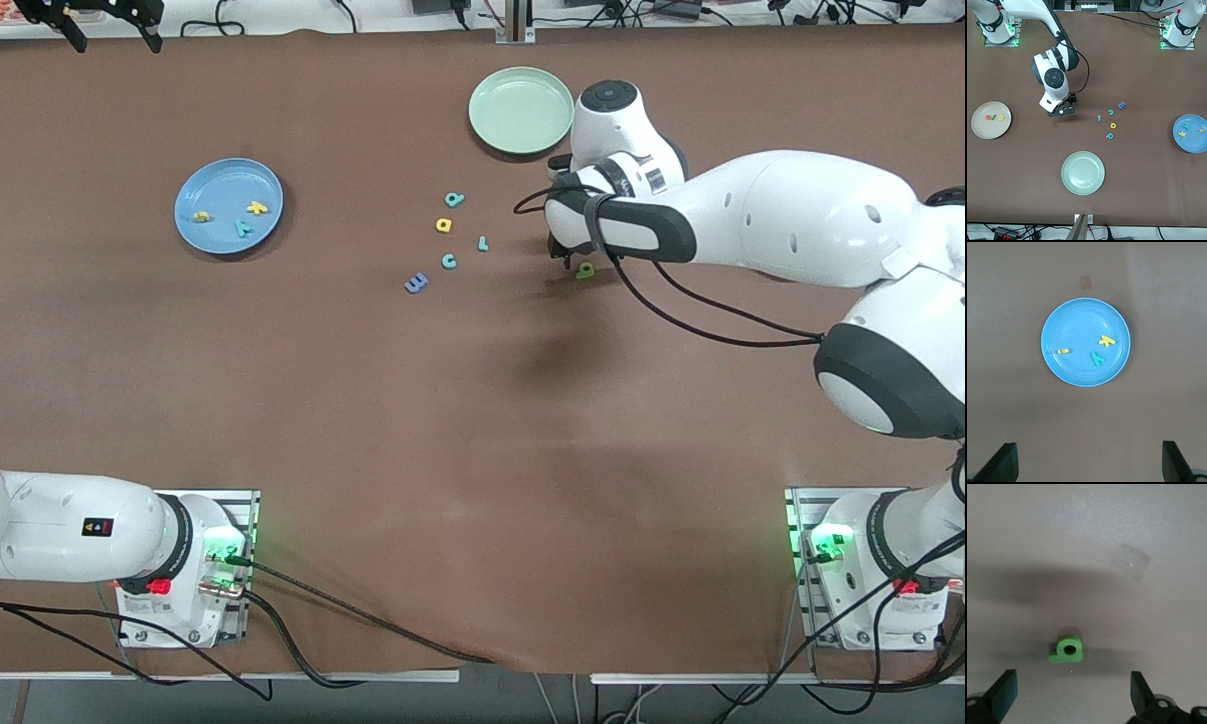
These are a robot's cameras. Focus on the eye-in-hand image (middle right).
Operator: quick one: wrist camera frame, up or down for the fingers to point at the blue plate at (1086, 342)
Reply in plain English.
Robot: To point right at the blue plate at (1086, 342), the image-frame shift for the gripper is up.
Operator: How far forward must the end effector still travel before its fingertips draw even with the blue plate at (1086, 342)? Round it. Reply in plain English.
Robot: Along the gripper's pointing direction, the blue plate at (1086, 342) lies ahead of the fingertips by 40 cm.
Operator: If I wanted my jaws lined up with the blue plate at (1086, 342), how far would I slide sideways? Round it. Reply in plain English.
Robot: In the left-right direction, the blue plate at (1086, 342) is displaced from the claw by 4 cm left.
